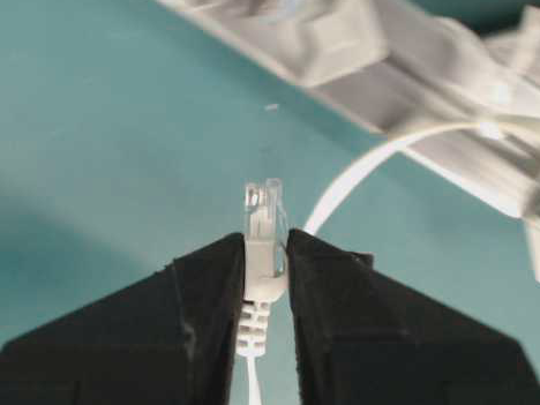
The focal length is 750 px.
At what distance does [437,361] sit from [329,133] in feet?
0.456

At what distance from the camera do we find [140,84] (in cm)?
21.8

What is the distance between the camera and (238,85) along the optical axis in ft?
0.705

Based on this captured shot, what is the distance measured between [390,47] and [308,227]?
5.4 centimetres

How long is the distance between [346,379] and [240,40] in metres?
0.120

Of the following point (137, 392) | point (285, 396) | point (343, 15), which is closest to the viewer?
point (137, 392)

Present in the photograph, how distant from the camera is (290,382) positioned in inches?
9.17

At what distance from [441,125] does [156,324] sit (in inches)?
4.27

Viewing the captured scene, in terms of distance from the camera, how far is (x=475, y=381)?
0.253 feet

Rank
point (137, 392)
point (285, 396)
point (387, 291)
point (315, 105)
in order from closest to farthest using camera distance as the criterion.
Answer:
point (137, 392) < point (387, 291) < point (315, 105) < point (285, 396)

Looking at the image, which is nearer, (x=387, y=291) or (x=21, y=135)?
(x=387, y=291)

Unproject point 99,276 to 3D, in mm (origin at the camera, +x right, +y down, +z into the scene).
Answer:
(-52, 23, 231)

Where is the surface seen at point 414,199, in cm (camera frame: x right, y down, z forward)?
(4.2, -0.1, 21.7)

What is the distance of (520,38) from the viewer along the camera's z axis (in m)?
0.179

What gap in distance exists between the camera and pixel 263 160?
21.9cm

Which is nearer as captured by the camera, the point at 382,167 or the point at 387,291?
the point at 387,291

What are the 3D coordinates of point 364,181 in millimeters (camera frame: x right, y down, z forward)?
(27, -6, 217)

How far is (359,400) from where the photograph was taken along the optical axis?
75 millimetres

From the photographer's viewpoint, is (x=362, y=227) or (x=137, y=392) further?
(x=362, y=227)

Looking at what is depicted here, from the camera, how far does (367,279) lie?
113 mm

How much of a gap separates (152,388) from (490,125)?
124 millimetres

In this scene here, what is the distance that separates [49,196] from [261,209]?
3.69 inches

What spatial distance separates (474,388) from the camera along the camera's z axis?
0.076 metres
